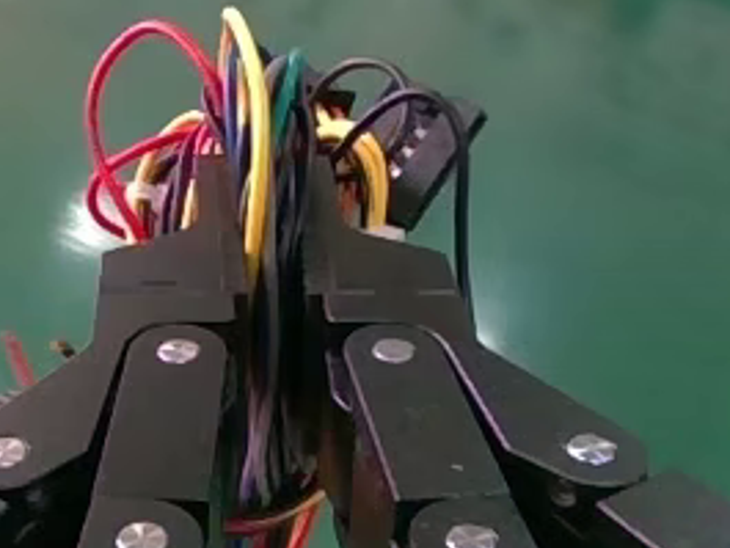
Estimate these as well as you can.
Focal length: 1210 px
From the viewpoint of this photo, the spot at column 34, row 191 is 235.8 cm away.
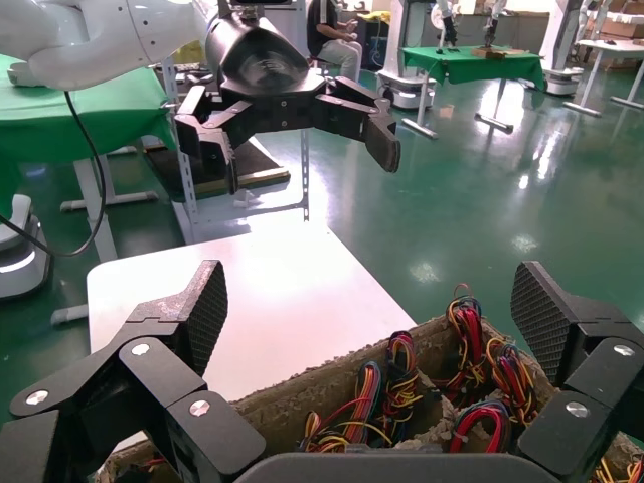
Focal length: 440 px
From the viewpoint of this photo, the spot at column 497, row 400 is 40.5 cm away.
